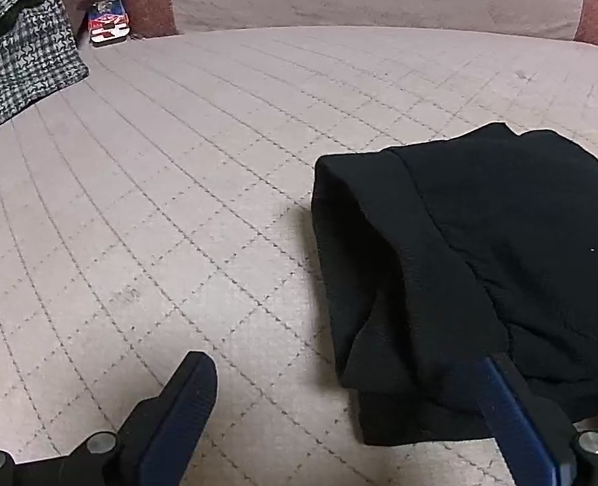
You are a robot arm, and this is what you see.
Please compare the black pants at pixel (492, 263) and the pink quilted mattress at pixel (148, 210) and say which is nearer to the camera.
the black pants

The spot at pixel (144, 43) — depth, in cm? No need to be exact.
50 centimetres

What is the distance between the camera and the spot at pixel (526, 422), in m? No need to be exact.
0.07 metres

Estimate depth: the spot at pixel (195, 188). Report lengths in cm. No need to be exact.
28 centimetres

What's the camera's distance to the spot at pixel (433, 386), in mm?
139 millimetres

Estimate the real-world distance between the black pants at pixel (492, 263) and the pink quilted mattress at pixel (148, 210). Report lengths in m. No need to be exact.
0.22 metres

